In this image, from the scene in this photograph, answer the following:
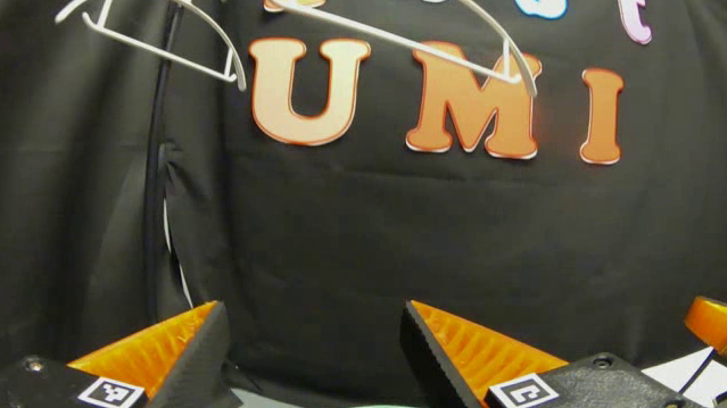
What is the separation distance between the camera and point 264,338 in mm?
1062

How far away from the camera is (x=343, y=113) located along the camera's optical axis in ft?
2.88

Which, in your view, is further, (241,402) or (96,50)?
(241,402)

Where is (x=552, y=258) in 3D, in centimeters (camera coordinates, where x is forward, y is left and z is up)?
(94.4, -54.3, -20.1)

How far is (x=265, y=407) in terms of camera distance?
3.553 ft

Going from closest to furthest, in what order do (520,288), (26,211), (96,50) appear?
(26,211), (96,50), (520,288)

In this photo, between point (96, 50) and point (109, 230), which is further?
point (109, 230)

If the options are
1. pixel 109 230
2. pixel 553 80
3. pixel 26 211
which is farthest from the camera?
pixel 553 80

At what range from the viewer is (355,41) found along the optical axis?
0.83 meters

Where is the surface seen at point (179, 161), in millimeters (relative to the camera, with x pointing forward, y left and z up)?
(927, 518, 120)

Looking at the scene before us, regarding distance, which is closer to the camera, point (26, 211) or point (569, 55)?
point (26, 211)

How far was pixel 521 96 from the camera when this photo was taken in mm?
852

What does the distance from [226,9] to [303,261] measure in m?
0.84

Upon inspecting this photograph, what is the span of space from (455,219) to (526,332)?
0.50 meters

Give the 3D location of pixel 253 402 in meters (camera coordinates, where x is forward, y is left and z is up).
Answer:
(1.088, 0.352, -0.840)

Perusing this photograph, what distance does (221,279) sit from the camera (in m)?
1.04

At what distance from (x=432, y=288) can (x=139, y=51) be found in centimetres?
107.4

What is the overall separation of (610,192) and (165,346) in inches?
44.46

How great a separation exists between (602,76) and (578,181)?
0.35 metres

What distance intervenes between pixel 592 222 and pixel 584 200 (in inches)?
3.30

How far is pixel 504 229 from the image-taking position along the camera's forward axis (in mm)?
931

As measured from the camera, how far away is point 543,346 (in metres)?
1.00

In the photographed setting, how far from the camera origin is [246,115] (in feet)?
2.98
